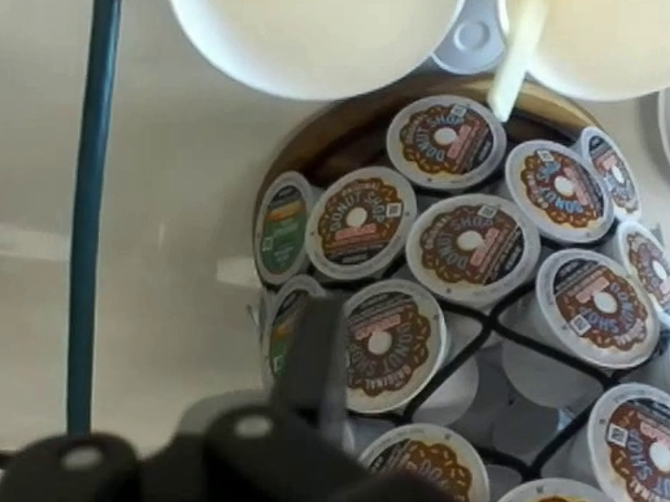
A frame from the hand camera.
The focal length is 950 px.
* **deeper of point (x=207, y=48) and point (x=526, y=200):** Point (x=526, y=200)
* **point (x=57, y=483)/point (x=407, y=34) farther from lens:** Point (x=407, y=34)
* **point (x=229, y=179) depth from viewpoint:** 464 mm
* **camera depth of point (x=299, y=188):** 403 mm
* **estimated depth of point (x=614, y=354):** 309 mm
